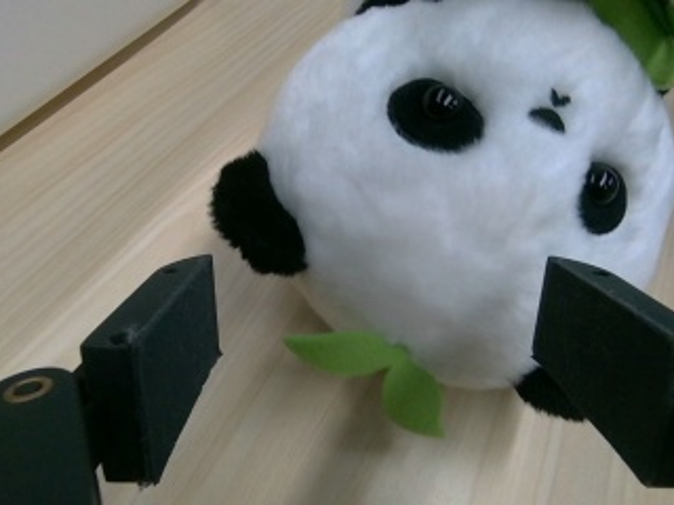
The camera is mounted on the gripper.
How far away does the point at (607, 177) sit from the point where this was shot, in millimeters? About 123 mm
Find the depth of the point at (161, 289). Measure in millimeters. About 83 mm
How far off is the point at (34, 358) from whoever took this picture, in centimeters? About 16 cm
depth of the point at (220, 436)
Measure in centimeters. About 16 cm
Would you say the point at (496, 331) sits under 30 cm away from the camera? Yes
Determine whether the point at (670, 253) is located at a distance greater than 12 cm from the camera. Yes
